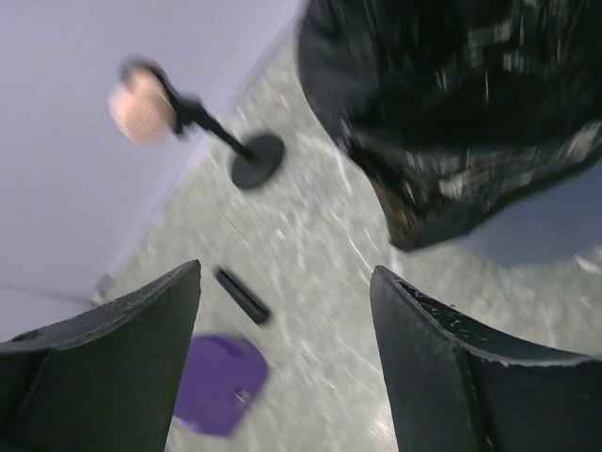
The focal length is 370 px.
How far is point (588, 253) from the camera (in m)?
0.348
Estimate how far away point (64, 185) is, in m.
0.619
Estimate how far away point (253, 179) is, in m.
0.600
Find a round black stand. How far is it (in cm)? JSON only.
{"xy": [249, 173], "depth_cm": 60.7}
